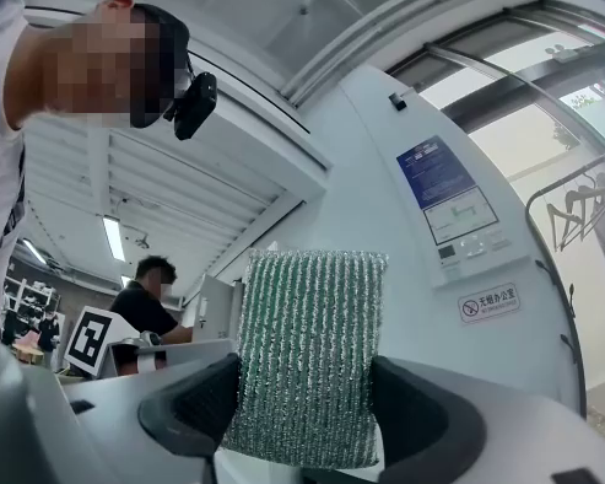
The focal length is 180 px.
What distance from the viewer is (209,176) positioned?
5.761 feet

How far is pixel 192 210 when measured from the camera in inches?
81.27

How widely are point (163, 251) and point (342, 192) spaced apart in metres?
2.788

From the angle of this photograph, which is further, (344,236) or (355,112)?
(355,112)

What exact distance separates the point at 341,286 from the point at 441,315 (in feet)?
2.747

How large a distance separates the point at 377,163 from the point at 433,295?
0.975 meters

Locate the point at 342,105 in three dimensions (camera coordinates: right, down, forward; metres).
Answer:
(0.496, -1.726, 2.062)

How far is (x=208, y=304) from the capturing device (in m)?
0.940

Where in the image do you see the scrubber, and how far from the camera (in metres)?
(308, 358), 0.078 metres

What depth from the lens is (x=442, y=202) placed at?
78.5cm

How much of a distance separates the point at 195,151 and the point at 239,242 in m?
1.296

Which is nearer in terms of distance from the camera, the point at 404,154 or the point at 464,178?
the point at 464,178

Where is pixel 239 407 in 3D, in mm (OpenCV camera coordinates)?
(-32, 81, 68)

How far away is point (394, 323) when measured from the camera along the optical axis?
77.4cm

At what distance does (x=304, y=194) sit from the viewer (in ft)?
5.413

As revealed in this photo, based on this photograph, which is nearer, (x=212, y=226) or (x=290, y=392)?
(x=290, y=392)

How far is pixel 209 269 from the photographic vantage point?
3.081 meters

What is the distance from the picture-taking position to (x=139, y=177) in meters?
1.581
